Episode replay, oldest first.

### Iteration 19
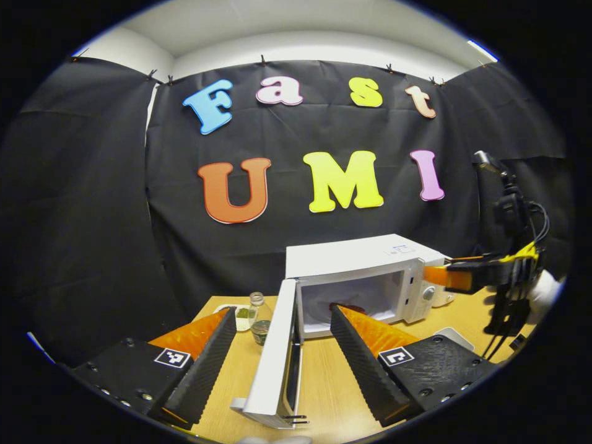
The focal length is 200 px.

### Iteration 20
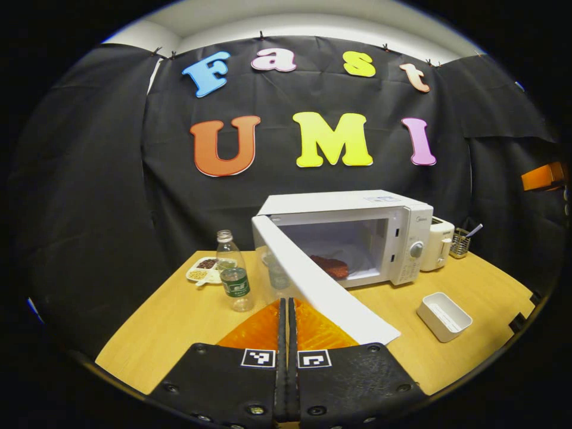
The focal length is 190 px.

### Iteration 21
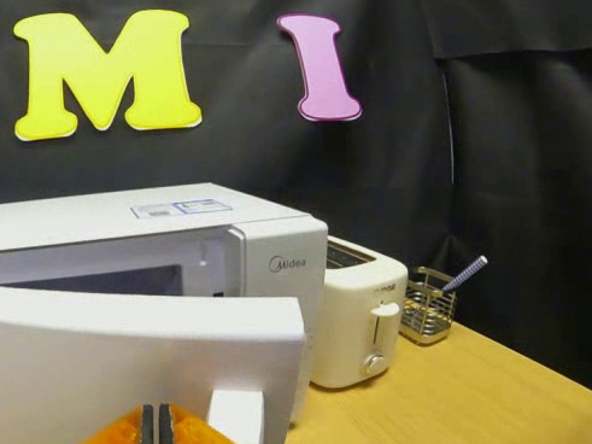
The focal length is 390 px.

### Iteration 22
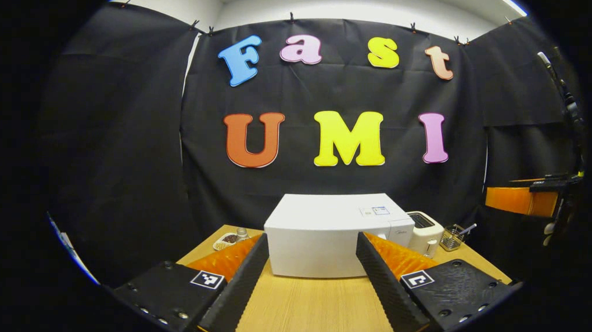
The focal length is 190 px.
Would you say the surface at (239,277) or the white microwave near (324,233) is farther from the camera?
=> the white microwave near (324,233)
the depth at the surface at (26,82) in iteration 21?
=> 50.7 cm
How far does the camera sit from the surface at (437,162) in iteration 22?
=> 75.8 cm
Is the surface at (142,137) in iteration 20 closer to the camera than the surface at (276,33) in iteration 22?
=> yes
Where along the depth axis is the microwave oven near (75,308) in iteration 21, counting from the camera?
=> 13.3 cm
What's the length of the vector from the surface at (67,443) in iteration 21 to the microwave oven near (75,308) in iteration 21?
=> 9.3 cm
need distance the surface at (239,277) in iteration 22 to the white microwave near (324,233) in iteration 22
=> 37.2 cm
